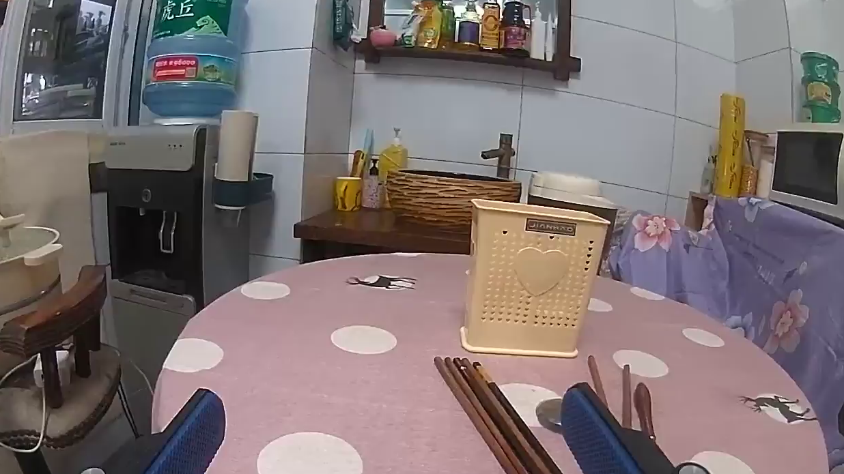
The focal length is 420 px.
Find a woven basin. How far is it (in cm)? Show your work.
Position in the image: (423, 195)
Edges: (449, 227), (455, 173)
Apparent span = sqrt((455 - 449)**2 + (227 - 173)**2) = 54 px
Real span ~ 14.1 cm
Depth = focal length * real span / apparent span = 420 * 14.1 / 54 = 109.7 cm
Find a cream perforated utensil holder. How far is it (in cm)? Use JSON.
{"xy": [533, 257], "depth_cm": 40.6}
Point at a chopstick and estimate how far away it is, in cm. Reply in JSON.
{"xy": [446, 367], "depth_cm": 39.3}
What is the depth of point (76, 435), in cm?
39.6
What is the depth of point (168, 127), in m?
0.855
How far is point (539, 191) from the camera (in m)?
0.963
